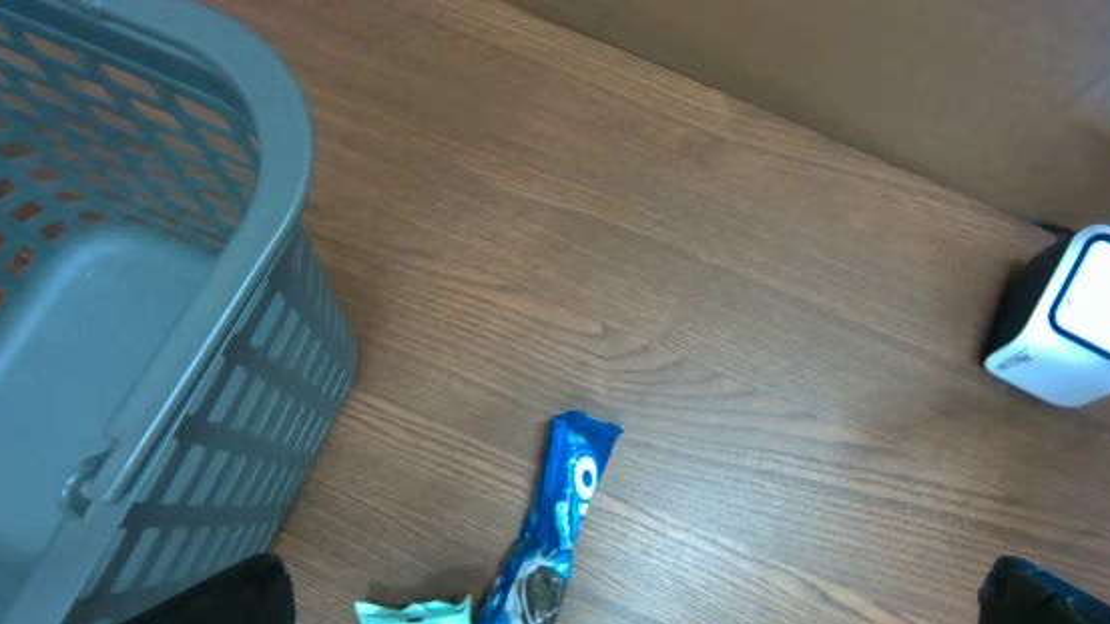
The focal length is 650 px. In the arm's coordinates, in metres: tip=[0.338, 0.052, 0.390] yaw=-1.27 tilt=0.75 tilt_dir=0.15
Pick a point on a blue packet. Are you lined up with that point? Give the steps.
Blue packet: at (524, 602)
Spot straight below the gripper: (547, 561)
Offset right in the image ~ -0.013 m
Offset up in the image ~ -0.026 m
Image right, in the arm's axes = (cos(yaw), sin(yaw)) = (cos(-1.27), sin(-1.27)) = (0.296, -0.955)
Image up, in the arm's axes = (-sin(yaw), cos(yaw)) = (0.955, 0.296)
Move = offset right * image right + offset up * image up = -0.013 * (0.296, -0.955) + (-0.026) * (0.955, 0.296) = (-0.029, 0.005) m
Goal = tip + move = (0.338, 0.052) + (-0.029, 0.005) = (0.309, 0.057) m
Distance to move = sqrt((-0.029)**2 + 0.005**2) = 0.029 m
Lined up (within 0.02 m)? 0.029 >= 0.02, so no
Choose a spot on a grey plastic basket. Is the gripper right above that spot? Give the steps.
Grey plastic basket: at (171, 358)
Spot straight below the gripper: (547, 561)
Offset right in the image ~ -0.135 m
Offset up in the image ~ 0.066 m
Image right, in the arm's axes = (cos(yaw), sin(yaw)) = (cos(-1.27), sin(-1.27)) = (0.296, -0.955)
Image up, in the arm's axes = (-sin(yaw), cos(yaw)) = (0.955, 0.296)
Move = offset right * image right + offset up * image up = -0.135 * (0.296, -0.955) + 0.066 * (0.955, 0.296) = (0.023, 0.148) m
Goal = tip + move = (0.338, 0.052) + (0.023, 0.148) = (0.361, 0.200) m
Distance to move = sqrt(0.023**2 + 0.148**2) = 0.150 m
Lined up (within 0.02 m)? 0.150 >= 0.02, so no
